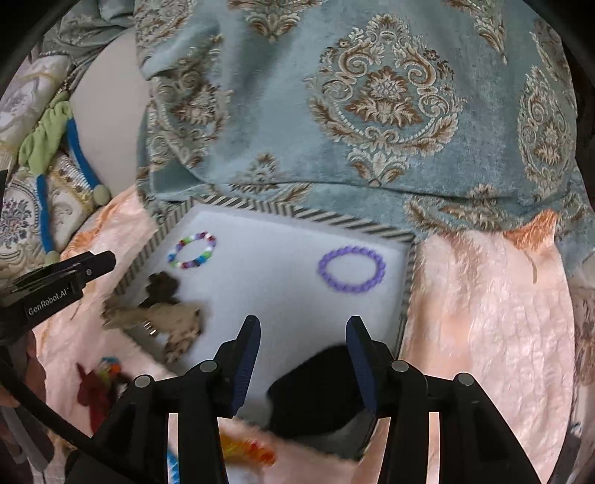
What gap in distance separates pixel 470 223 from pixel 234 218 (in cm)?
32.7

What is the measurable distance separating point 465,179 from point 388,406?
0.319 m

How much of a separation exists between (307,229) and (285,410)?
0.211 metres

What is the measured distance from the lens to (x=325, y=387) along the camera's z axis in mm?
147

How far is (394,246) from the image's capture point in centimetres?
25.0

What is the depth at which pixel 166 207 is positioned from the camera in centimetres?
36.2

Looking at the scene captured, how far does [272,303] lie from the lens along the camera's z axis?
0.780 feet

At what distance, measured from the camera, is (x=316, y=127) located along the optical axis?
0.898ft

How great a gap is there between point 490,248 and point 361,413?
24.4cm

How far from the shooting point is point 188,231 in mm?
325

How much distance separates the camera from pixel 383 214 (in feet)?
0.948

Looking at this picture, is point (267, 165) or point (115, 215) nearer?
point (267, 165)

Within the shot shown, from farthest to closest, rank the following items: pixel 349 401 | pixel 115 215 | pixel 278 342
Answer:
1. pixel 115 215
2. pixel 278 342
3. pixel 349 401

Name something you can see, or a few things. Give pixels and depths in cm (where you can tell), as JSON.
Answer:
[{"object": "purple bracelet", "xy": [351, 269]}, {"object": "tray", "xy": [282, 282], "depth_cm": 25.2}, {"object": "multicoloured bracelet", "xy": [192, 250]}]

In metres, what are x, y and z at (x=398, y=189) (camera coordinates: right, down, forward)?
(0.140, -0.106, 0.291)

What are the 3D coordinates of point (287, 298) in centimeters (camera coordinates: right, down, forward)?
(-1.3, 3.6, 24.0)

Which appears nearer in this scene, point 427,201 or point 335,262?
point 335,262

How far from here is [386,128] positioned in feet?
0.824
